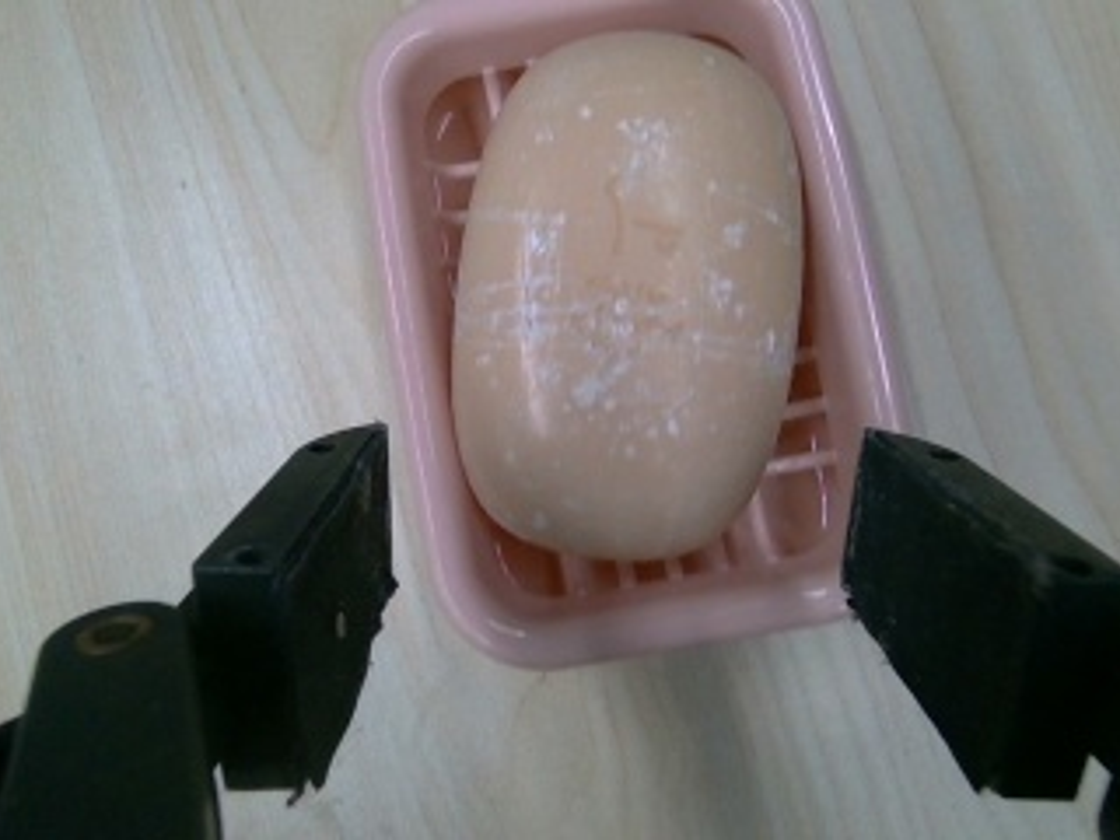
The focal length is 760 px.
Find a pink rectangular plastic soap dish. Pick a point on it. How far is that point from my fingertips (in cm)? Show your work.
Where the fingertips would meet: pixel (605, 463), depth ≈ 11.2 cm
Pink rectangular plastic soap dish: pixel (554, 610), depth ≈ 13.1 cm
Ahead = object depth - fingertip depth = 13.1 - 11.2 = 1.9 cm
Right of the fingertips ≈ -0.7 cm
Down from the fingertips ≈ 2.6 cm
Total distance = √(ahead² + right² + down²) = √(1.9² + (-0.7)² + 2.6²) = 3.3 cm
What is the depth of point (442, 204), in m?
0.14
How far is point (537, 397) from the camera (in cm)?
12.1
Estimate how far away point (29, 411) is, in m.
0.17
